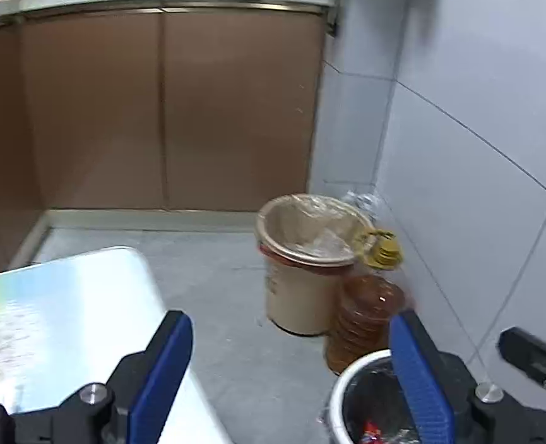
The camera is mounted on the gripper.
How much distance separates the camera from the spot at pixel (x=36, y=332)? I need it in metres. 0.349 m
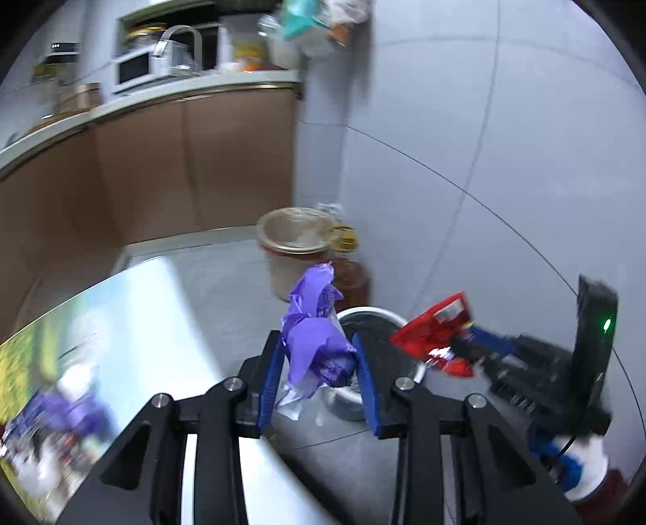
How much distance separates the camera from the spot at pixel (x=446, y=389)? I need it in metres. 0.474 m
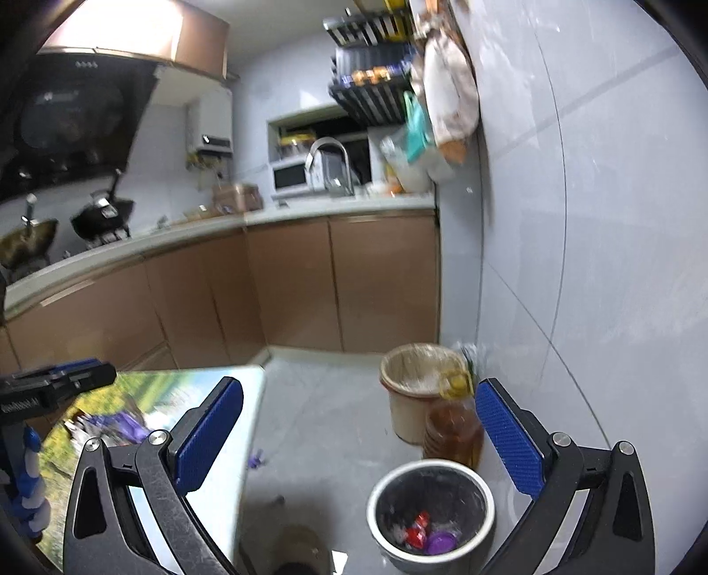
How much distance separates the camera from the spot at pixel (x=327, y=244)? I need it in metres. 1.156 m
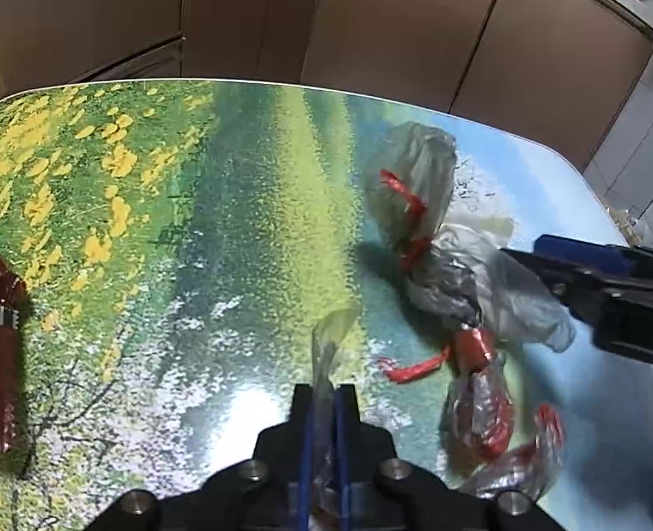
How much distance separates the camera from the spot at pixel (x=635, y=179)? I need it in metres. 0.735 m
